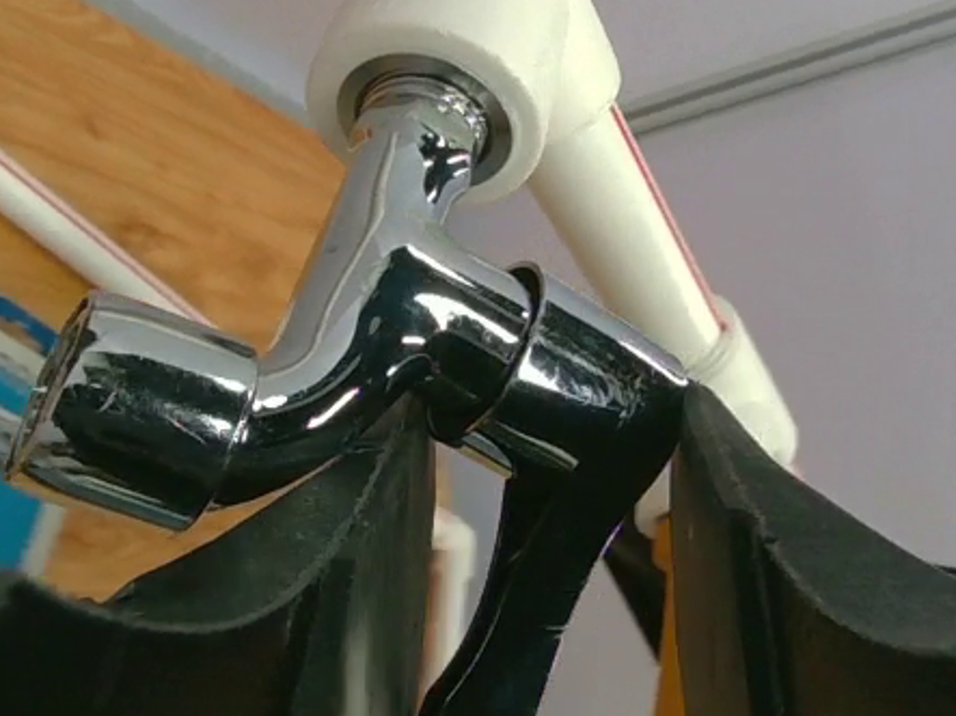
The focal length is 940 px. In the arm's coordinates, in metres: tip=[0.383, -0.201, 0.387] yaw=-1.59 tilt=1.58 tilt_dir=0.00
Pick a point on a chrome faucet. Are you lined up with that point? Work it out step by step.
Chrome faucet: at (173, 423)
Where the gripper would land if lowered straight down: (554, 400)
Gap right in the picture ~ -0.050 m
Gap up in the picture ~ -0.026 m
Picture right, in the arm's axes = (cos(yaw), sin(yaw)) = (cos(-1.59), sin(-1.59)) = (-0.019, -1.000)
Picture up, in the arm's axes = (-sin(yaw), cos(yaw)) = (1.000, -0.019)
Move = gap right * picture right + gap up * picture up = -0.050 * (-0.019, -1.000) + (-0.026) * (1.000, -0.019) = (-0.025, 0.050) m
New position = tip + move = (0.383, -0.201) + (-0.025, 0.050) = (0.358, -0.151) m
Length of the move = sqrt((-0.025)**2 + 0.050**2) = 0.056 m
Lined up (within 0.02 m)? 0.056 >= 0.02, so no
